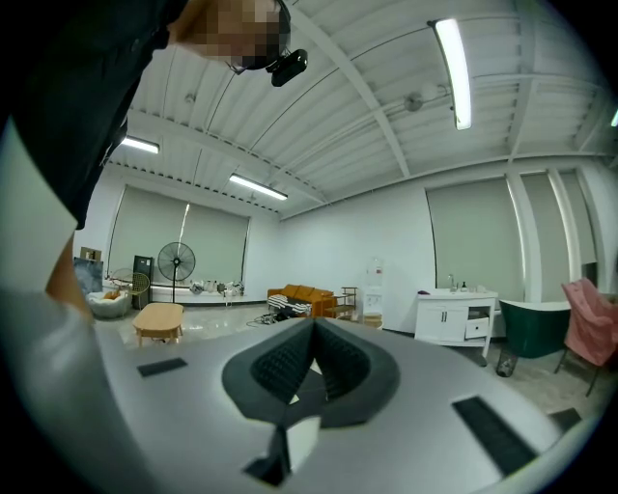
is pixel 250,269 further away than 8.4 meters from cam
No
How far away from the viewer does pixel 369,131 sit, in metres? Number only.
1.68
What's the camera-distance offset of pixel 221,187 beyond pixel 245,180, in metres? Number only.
0.88
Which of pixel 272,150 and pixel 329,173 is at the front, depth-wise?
pixel 272,150
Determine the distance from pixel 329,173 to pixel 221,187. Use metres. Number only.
2.72
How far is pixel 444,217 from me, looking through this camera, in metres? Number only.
2.00
